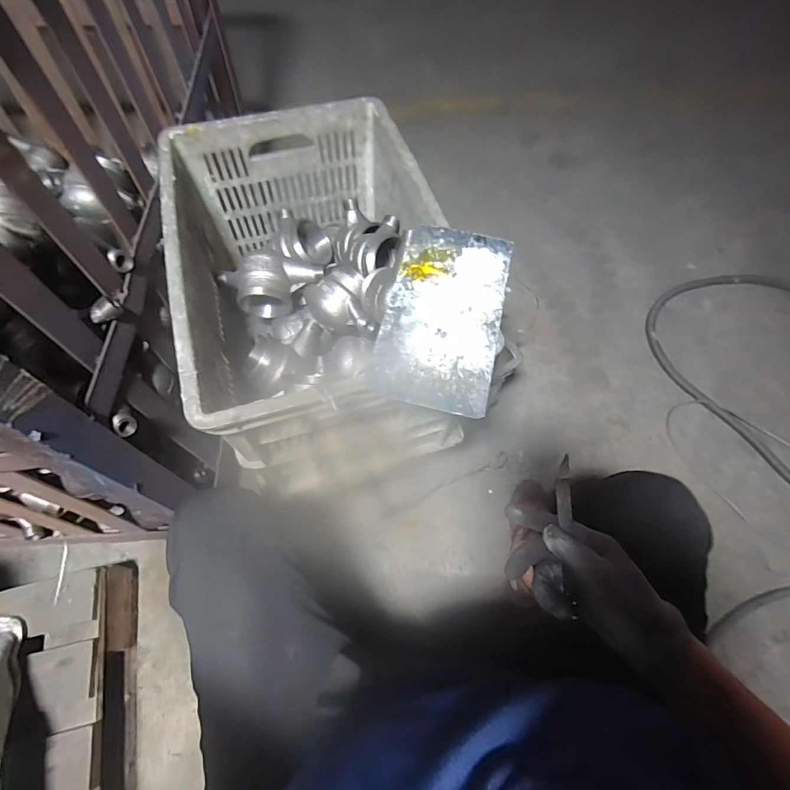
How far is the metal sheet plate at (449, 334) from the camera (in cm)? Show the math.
Edges: (461, 230), (424, 407)
Actual size ≈ 19.3 cm
Size in pixels = sqrt((461 - 424)^2 + (407 - 230)^2) = 181 px
Focal length ≈ 430 px
Depth = focal length * actual size / size in pixels = 430 * 19.3 / 181 = 45.9 cm
